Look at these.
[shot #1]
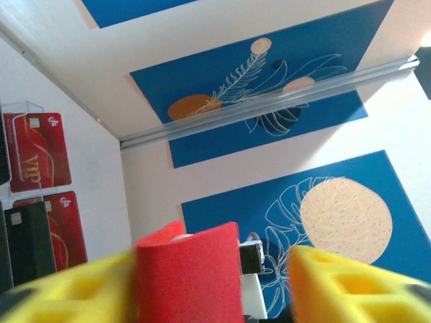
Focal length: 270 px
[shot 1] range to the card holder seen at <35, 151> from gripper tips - 27 cm
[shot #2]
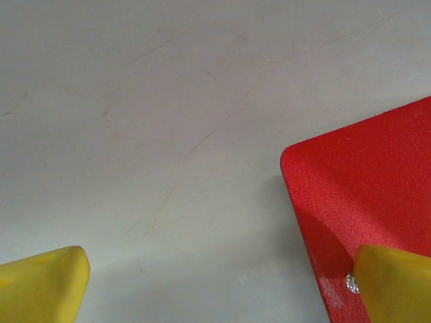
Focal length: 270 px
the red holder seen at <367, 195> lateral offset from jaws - Right: 6 cm
